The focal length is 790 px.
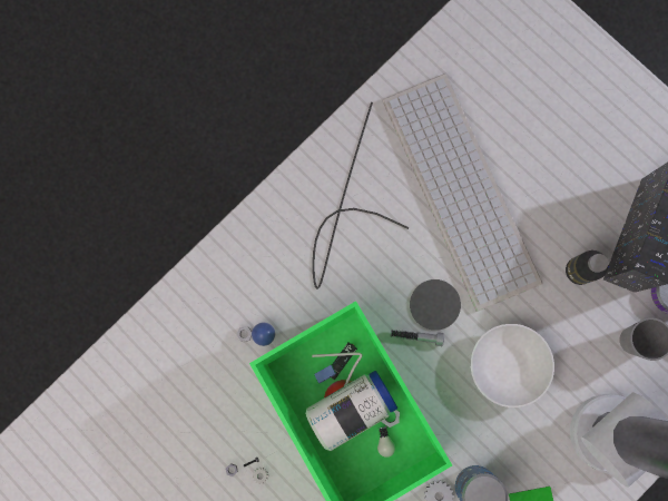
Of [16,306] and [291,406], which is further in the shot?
[16,306]

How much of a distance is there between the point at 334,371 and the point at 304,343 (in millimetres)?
80

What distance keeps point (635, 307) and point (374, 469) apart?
55.3 centimetres

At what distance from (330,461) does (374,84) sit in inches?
27.81

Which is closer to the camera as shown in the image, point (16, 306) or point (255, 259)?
point (255, 259)

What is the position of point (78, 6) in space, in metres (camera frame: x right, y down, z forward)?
(-0.780, -0.746, 2.405)

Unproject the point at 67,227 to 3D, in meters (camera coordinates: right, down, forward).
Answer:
(-0.783, -0.067, 2.311)

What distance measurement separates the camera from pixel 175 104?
7.714ft

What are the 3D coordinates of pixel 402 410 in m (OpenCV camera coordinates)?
(0.123, 0.287, 1.417)

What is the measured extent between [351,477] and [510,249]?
0.50 meters

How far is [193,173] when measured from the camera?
232.0 cm

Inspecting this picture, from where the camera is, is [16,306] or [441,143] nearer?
[441,143]

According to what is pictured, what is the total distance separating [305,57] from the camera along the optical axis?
235.7 cm

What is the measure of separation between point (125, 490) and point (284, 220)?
567 millimetres

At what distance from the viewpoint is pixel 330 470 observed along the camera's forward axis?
1407 millimetres

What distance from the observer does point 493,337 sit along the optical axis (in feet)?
4.64

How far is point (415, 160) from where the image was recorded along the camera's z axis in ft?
4.81

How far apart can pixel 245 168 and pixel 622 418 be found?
4.509 ft

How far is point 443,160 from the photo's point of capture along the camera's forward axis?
1463mm

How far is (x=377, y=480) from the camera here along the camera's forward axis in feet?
4.60

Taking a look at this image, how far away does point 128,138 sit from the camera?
92.19 inches
